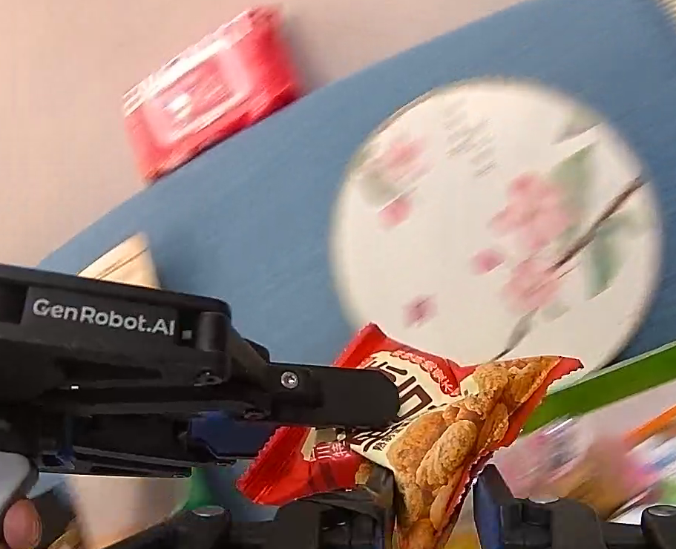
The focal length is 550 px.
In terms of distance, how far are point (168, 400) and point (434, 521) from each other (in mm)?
70

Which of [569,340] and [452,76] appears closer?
[569,340]

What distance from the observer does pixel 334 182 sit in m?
0.403

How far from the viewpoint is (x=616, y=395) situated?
11.80 inches

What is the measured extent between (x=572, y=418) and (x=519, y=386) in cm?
20.0

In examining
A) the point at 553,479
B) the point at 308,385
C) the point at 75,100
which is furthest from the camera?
the point at 75,100

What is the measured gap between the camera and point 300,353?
0.400 m

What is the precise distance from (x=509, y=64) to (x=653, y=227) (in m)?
0.155

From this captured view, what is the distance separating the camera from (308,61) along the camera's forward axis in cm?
47.9

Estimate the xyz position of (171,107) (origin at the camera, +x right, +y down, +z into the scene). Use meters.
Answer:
(-0.154, -0.152, 0.472)

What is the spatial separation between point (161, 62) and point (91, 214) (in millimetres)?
181

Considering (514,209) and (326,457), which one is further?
(514,209)

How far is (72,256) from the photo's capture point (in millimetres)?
537

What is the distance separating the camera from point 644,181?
0.283 m

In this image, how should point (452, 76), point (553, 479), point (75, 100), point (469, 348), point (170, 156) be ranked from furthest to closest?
point (75, 100) > point (170, 156) > point (452, 76) > point (469, 348) > point (553, 479)

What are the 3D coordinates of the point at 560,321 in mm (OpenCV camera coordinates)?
(133, 27, 313)

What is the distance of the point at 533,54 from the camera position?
351mm

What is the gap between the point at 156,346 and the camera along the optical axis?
0.110 metres

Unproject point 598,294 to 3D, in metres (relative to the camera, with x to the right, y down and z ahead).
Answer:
(0.153, 0.009, 0.301)

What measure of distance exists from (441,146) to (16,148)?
0.570 m

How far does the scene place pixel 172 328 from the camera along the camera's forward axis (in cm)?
11.3

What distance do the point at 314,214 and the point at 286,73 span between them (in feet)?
0.462

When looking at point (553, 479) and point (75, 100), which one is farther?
point (75, 100)
